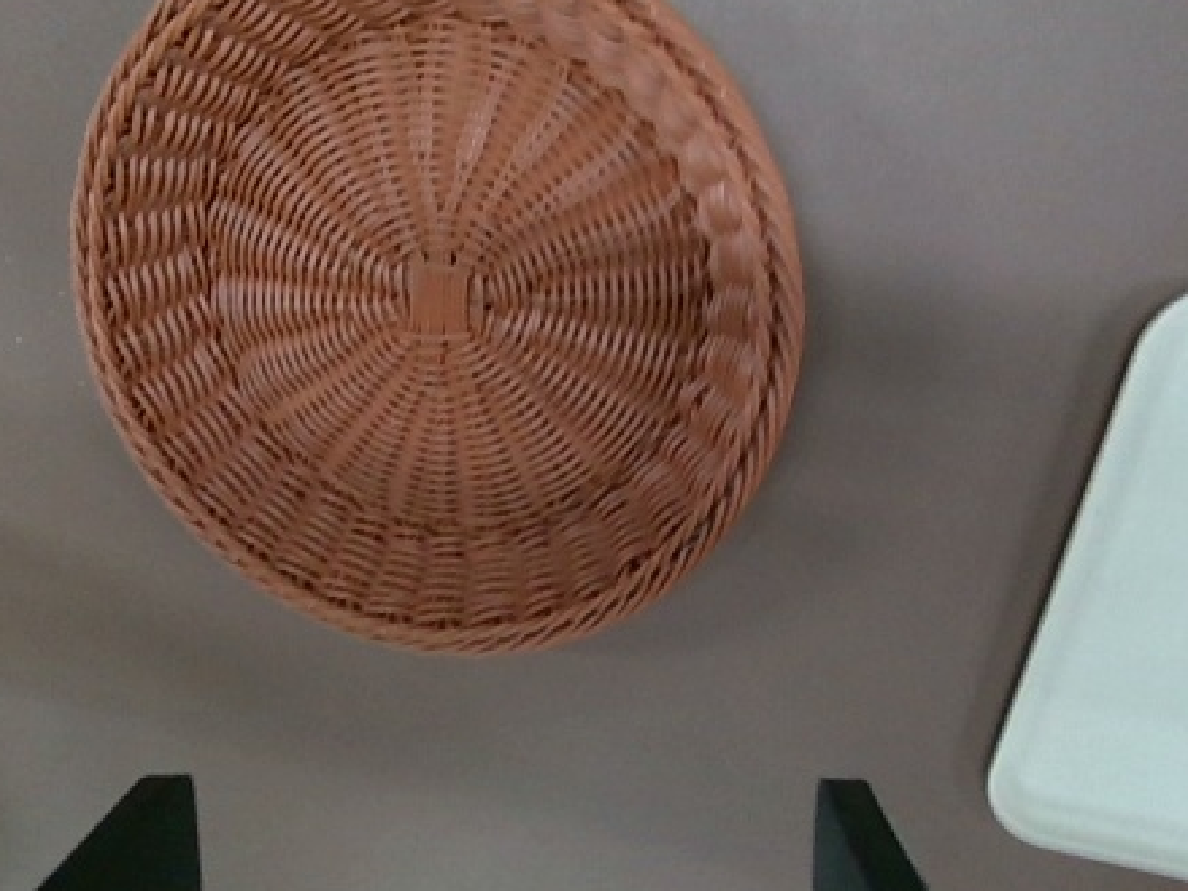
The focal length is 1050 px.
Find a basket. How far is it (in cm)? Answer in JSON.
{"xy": [438, 271], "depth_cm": 43.7}
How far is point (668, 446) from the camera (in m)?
0.440
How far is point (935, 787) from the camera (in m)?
0.495
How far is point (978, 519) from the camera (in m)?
0.447
